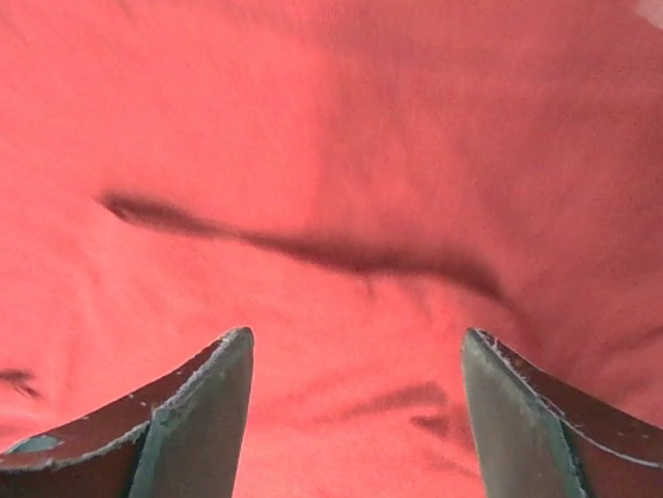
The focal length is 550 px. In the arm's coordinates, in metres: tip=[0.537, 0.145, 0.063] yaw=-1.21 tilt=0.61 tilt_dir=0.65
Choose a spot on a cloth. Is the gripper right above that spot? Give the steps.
Cloth: pixel (363, 143)
Spot straight below the gripper: (385, 282)
Gap right in the image ≈ -0.007 m
Gap up in the image ≈ 0.049 m
Image right, in the arm's axes = (cos(yaw), sin(yaw)) = (cos(-1.21), sin(-1.21)) = (0.353, -0.936)
Image up, in the arm's axes = (-sin(yaw), cos(yaw)) = (0.936, 0.353)
Move = gap right × image right + gap up × image up = -0.007 × (0.353, -0.936) + 0.049 × (0.936, 0.353) = (0.043, 0.024) m
New position = tip + move = (0.537, 0.145) + (0.043, 0.024) = (0.580, 0.169) m
Length of the move = √(0.043² + 0.024²) = 0.049 m
Lined up (within 0.02 m)? 0.049 ≥ 0.02, so no
